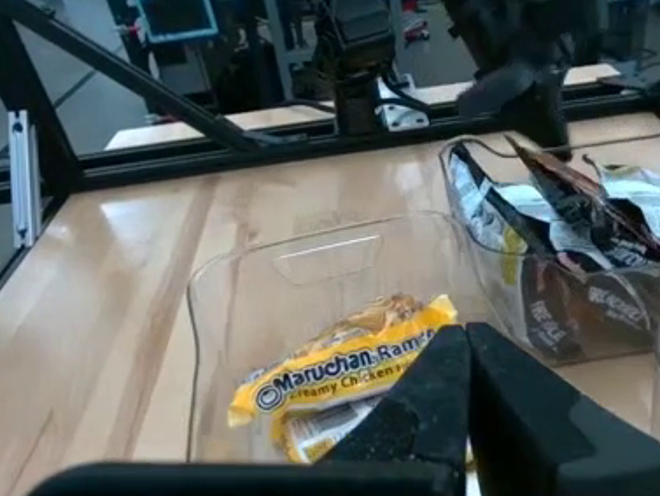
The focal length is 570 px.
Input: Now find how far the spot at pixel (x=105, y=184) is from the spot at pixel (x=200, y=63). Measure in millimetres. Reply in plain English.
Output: The spot at pixel (x=200, y=63) and the spot at pixel (x=105, y=184) sit about 2208 mm from each other.
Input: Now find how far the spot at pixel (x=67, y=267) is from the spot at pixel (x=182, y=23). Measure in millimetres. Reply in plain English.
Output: The spot at pixel (x=182, y=23) and the spot at pixel (x=67, y=267) sit about 2193 mm from each other.
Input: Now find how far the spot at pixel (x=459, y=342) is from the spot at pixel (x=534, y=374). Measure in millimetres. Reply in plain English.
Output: The spot at pixel (x=534, y=374) and the spot at pixel (x=459, y=342) sit about 16 mm from each other.
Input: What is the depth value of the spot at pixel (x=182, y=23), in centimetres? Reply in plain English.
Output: From the lens, the spot at pixel (x=182, y=23) is about 251.5 cm away.
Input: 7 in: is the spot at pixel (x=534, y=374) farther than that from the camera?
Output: No.
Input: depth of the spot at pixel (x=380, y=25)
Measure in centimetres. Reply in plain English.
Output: The distance between the lens and the spot at pixel (x=380, y=25) is 62.9 cm.
